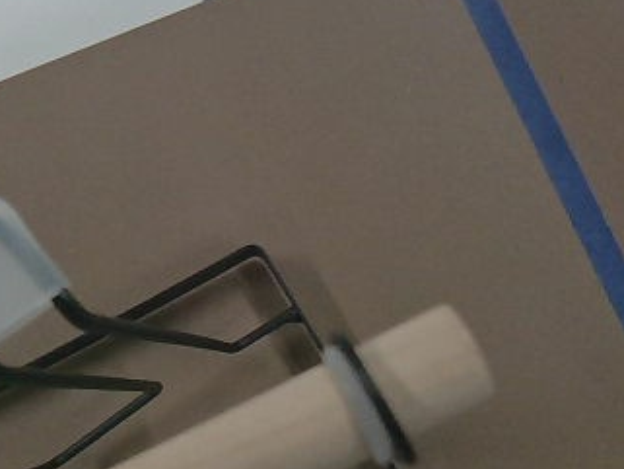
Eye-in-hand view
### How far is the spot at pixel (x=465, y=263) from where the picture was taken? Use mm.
About 303 millimetres

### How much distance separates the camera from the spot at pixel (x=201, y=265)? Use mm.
About 307 millimetres

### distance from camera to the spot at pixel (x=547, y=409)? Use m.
About 0.292 metres

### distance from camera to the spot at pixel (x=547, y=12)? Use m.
About 0.322 metres

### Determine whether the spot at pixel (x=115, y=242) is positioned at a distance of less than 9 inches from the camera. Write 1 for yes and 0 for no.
0

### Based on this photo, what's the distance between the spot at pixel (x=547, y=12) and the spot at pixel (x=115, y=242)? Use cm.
About 16.9 centimetres

